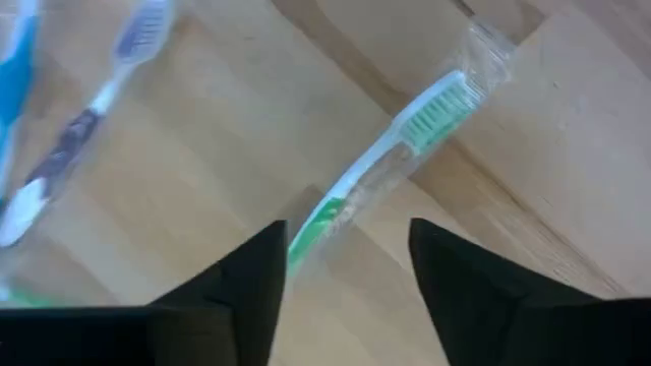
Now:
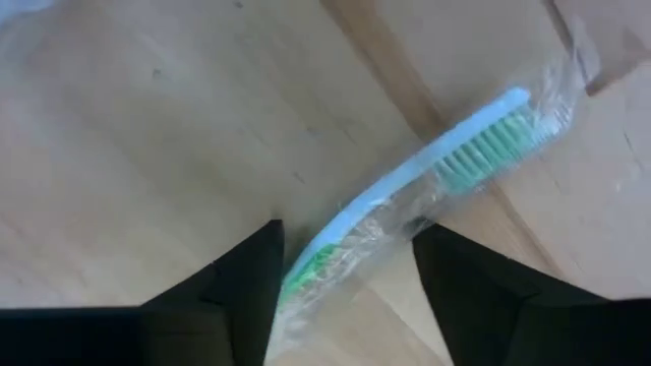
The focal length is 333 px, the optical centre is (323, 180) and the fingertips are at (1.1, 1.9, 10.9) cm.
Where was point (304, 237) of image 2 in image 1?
[314, 198]
